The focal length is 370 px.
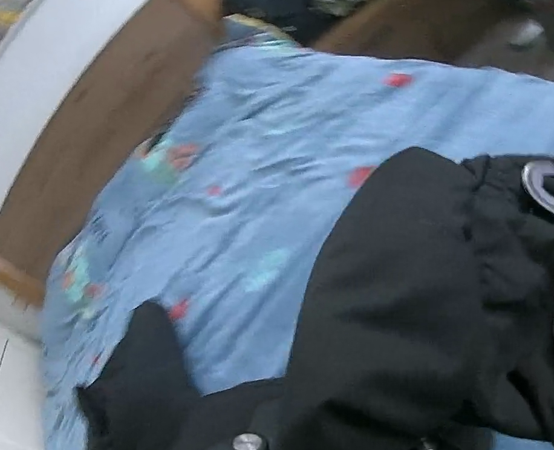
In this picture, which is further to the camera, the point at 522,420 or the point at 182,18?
the point at 182,18

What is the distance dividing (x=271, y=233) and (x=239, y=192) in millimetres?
182

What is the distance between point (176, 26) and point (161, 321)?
1.216m

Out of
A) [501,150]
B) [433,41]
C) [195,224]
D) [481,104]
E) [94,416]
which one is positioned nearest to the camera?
[501,150]

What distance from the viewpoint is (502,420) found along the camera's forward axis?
70 millimetres

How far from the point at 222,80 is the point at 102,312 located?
78.7 cm

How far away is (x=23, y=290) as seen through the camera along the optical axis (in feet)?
4.717

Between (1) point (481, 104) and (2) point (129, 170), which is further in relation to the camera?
(2) point (129, 170)

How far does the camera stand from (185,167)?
1087mm

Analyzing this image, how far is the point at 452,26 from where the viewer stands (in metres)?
1.234

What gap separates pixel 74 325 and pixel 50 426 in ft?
1.188

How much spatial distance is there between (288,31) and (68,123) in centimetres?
91.3

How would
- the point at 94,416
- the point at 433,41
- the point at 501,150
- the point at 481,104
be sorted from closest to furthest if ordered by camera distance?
the point at 501,150 → the point at 481,104 → the point at 94,416 → the point at 433,41

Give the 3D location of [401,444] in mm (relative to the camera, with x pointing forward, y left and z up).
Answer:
(62, -24, -44)

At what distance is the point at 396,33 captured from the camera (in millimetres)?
1205

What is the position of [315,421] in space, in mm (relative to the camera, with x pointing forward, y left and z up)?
(62, -6, -37)

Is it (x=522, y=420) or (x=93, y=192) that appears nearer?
(x=522, y=420)

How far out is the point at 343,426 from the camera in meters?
0.062

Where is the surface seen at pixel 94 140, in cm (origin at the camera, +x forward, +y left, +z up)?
(134.7, 74.2, 35.5)

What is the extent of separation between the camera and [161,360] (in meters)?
0.448

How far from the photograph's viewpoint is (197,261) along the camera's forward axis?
679 mm

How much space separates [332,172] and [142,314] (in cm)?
34.7

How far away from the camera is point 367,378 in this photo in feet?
0.203
